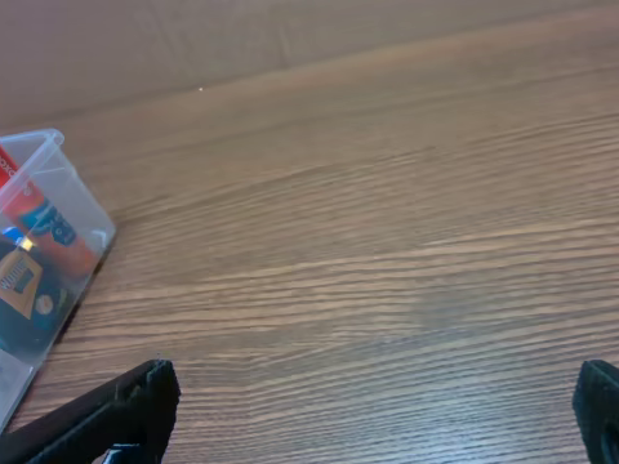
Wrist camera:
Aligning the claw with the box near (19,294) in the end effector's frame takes 240mm to the left and 86mm down.
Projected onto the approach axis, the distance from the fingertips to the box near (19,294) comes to 165mm.
